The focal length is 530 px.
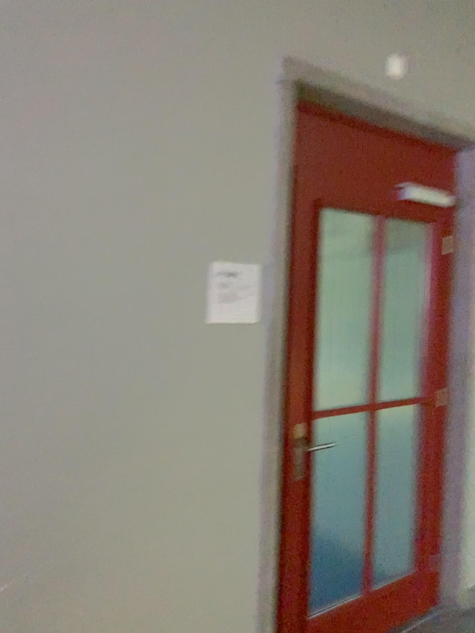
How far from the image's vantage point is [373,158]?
235cm

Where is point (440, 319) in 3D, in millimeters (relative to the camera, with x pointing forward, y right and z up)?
(2844, 1103, -51)

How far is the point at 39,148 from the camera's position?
1.43 m

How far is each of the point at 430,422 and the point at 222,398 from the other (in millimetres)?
1468

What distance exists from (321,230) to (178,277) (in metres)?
1.27

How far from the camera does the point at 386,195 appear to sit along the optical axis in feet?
7.82

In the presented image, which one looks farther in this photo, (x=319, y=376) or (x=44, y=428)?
(x=319, y=376)

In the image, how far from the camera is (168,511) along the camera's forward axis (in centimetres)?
172

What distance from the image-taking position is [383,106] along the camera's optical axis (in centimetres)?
221

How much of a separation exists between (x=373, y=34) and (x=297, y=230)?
0.93m

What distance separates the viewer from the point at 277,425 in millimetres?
2018

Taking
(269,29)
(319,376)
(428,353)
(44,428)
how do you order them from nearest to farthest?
(44,428) < (269,29) < (319,376) < (428,353)

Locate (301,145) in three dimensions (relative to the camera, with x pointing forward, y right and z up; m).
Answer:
(2.08, 0.26, 0.65)

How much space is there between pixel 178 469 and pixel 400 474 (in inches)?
64.2

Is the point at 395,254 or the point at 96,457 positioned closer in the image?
the point at 96,457

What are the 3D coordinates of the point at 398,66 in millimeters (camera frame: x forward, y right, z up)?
(2303, 709, 1065)

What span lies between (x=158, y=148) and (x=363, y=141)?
3.51 ft

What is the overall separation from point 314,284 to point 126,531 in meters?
1.15

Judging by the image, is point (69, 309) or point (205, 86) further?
point (205, 86)

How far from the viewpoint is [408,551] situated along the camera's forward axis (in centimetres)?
278

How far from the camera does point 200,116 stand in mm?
1729

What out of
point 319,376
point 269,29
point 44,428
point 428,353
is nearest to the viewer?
point 44,428

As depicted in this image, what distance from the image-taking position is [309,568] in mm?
2184
